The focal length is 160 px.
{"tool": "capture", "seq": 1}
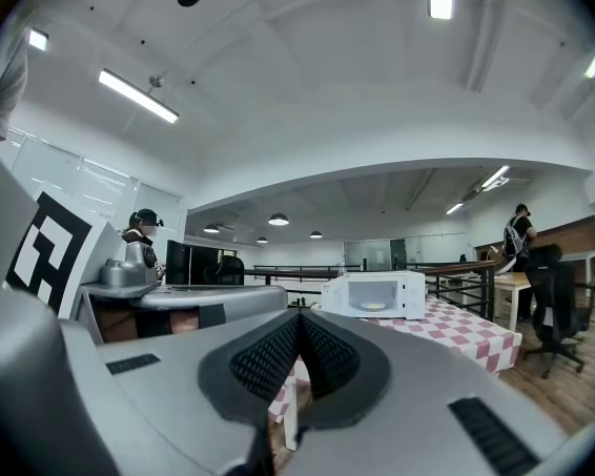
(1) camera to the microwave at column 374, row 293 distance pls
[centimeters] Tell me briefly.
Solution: Depth: 97 cm.
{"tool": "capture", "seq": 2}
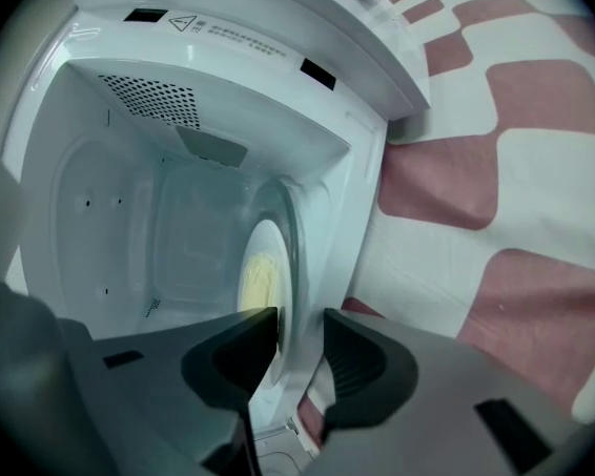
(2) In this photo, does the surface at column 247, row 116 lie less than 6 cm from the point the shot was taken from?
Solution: No.
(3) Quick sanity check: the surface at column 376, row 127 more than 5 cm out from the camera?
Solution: Yes.
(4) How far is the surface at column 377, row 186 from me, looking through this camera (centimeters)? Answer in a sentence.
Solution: It's roughly 12 cm from the lens.
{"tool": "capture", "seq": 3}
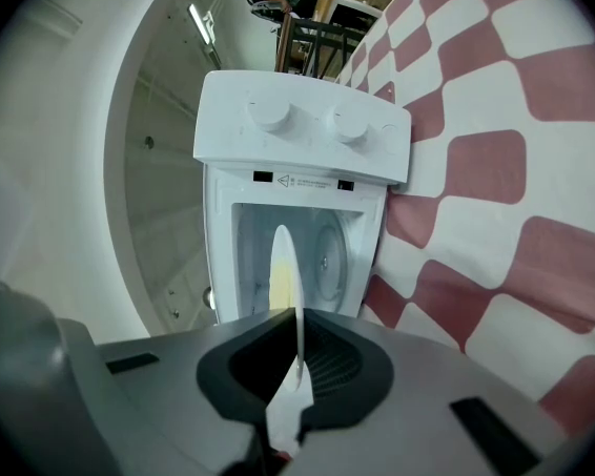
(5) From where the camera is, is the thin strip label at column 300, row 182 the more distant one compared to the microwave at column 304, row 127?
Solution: Yes.
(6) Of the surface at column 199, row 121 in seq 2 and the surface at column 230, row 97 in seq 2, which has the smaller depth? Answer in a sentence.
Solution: The surface at column 230, row 97 in seq 2 is closer to the camera.
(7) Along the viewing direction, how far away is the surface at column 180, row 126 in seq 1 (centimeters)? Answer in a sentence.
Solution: The camera is 240 cm from the surface at column 180, row 126 in seq 1.
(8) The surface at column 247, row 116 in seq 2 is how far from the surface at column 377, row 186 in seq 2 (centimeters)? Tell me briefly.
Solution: 11 cm
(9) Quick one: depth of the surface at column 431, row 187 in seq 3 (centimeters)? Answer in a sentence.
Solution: It's about 15 cm away.
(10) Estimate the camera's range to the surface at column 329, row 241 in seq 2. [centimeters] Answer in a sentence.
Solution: The depth is 10 cm.
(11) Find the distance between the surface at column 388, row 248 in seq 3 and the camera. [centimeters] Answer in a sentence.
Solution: I'd say 22 cm.
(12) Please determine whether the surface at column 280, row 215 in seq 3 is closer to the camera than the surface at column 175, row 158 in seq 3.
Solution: Yes.
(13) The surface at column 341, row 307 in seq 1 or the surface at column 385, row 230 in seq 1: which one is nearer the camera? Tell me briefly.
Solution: the surface at column 341, row 307 in seq 1
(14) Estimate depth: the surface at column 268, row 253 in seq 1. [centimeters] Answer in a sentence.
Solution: It's 706 cm away.
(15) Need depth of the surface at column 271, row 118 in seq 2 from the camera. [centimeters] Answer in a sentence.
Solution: The surface at column 271, row 118 in seq 2 sits about 8 cm away.
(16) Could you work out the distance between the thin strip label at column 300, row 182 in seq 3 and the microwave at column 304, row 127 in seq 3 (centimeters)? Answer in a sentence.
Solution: I get 6 cm.
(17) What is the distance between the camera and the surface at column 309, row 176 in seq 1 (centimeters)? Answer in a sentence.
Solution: The camera is 189 cm from the surface at column 309, row 176 in seq 1.
